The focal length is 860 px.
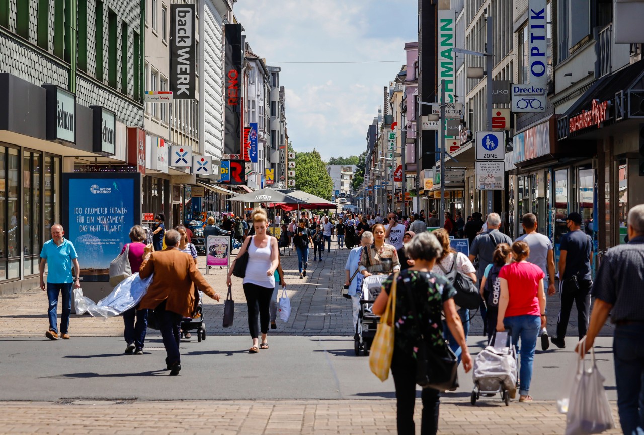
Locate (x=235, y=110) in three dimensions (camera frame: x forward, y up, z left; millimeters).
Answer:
(66312, 8213, 6667)

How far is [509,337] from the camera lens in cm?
814

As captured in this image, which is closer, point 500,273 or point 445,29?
point 500,273

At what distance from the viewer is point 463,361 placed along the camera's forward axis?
5684 mm

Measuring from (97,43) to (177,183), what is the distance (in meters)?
16.5

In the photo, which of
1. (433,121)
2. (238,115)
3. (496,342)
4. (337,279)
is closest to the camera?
(496,342)

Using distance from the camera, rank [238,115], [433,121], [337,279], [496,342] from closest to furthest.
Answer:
[496,342], [337,279], [433,121], [238,115]

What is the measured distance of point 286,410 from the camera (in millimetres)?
7570

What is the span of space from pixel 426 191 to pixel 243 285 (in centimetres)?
5015

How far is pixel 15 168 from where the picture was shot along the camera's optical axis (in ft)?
64.7

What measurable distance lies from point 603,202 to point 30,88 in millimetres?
12821

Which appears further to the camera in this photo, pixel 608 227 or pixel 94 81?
pixel 94 81

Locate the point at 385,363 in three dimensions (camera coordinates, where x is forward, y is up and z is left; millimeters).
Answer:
(5398, -914, -398)

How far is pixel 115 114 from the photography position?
25.9 meters

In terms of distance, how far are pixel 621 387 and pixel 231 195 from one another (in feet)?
213

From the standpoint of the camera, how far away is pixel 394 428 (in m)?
6.82

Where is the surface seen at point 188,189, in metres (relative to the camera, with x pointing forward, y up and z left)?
(45.81, 1.51, 7.09)

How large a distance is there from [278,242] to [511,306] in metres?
27.4

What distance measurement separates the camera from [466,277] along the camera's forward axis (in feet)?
25.5

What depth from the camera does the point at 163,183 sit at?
39.5 m

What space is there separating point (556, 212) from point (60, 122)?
538 inches

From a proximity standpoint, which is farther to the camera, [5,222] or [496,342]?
[5,222]

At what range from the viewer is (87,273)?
15.6 meters
